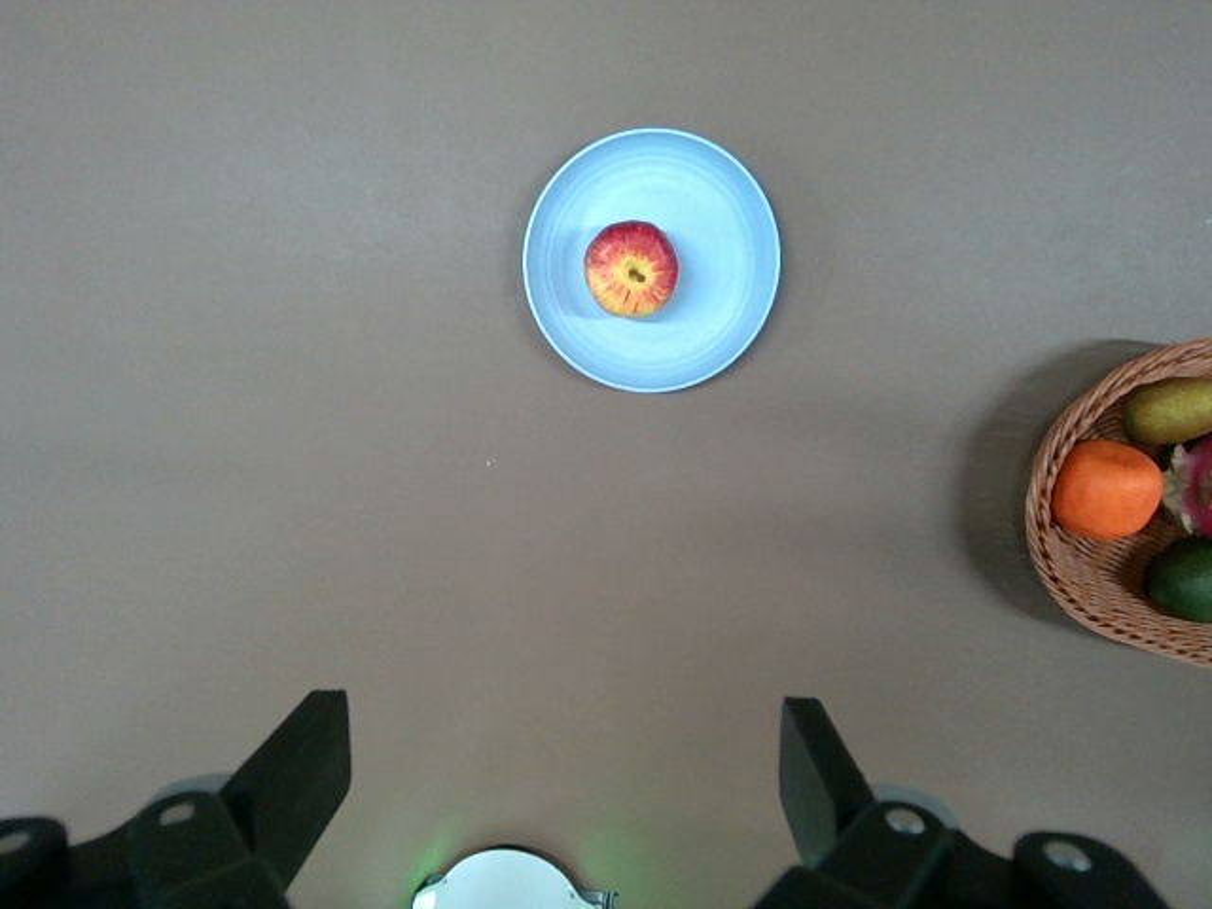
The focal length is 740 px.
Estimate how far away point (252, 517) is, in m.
0.66
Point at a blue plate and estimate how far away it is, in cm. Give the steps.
Position in the image: (671, 178)
Opposite edges: (651, 129), (651, 391)
Apparent span = 391 − 129 = 262 px
Actual span ≈ 19.8 cm
Depth = focal length × actual span ÷ apparent span = 740 × 19.8 ÷ 262 = 55.9 cm
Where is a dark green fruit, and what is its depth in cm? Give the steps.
Position in the image: (1180, 572)
Opposite edges: (1178, 540), (1178, 618)
Apparent span = 618 − 540 = 78 px
Actual span ≈ 6.2 cm
Depth = focal length × actual span ÷ apparent span = 740 × 6.2 ÷ 78 = 58.8 cm
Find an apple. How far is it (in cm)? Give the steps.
Position in the image: (629, 256)
Opposite edges: (631, 222), (631, 315)
Apparent span = 315 − 222 = 93 px
Actual span ≈ 6.5 cm
Depth = focal length × actual span ÷ apparent span = 740 × 6.5 ÷ 93 = 51.7 cm
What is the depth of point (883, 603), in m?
0.65
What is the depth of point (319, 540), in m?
0.66
